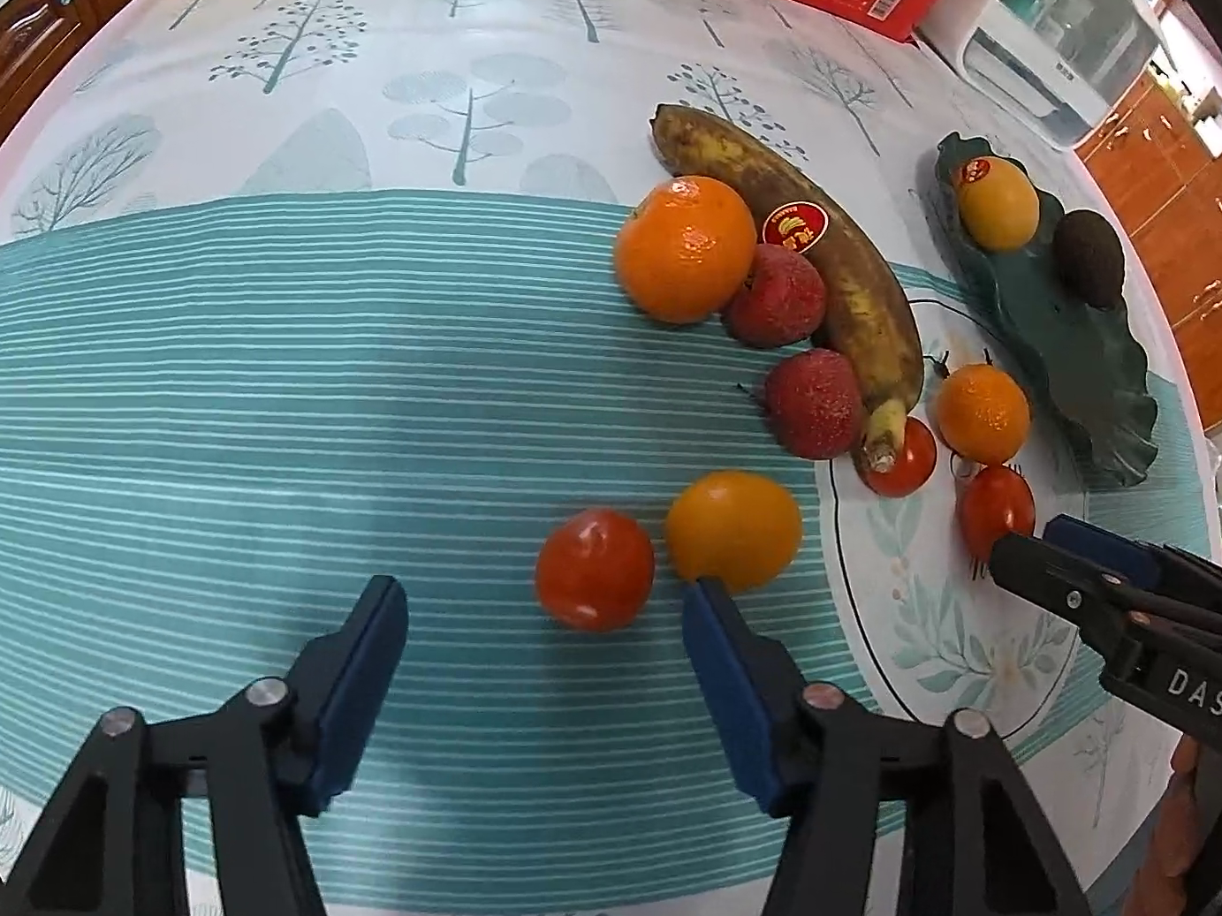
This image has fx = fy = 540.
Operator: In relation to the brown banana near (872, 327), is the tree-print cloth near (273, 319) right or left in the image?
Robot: left
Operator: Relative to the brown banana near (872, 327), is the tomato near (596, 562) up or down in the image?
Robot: down
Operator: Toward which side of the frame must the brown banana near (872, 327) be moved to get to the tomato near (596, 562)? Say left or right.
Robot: left
